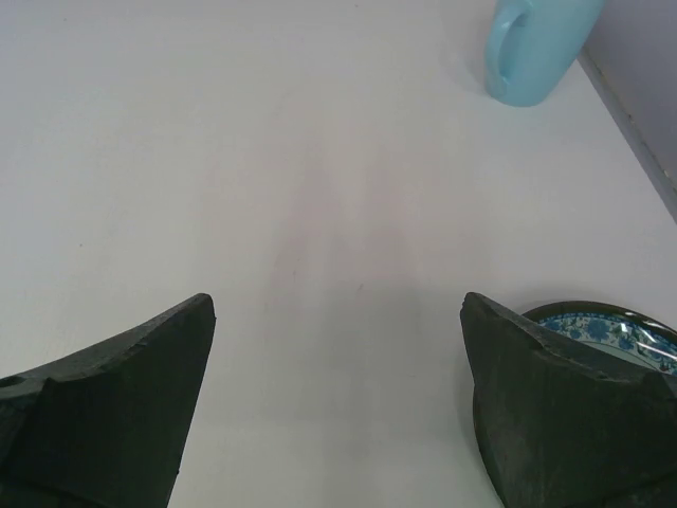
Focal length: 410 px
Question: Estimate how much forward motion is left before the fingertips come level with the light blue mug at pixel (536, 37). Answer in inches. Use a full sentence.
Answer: Ignoring sideways offset, the light blue mug at pixel (536, 37) is ahead of the fingertips along the gripper's pointing direction by 10.2 inches.

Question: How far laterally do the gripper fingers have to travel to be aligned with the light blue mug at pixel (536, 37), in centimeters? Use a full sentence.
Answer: The sideways correction needed to align the end effector with the light blue mug at pixel (536, 37) is 15.9 centimeters to the right.

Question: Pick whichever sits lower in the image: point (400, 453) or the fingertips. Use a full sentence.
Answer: In the image, point (400, 453) appears lower than the fingertips.

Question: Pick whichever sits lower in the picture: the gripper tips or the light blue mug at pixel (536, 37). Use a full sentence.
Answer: In the picture, the gripper tips appear lower than the light blue mug at pixel (536, 37).

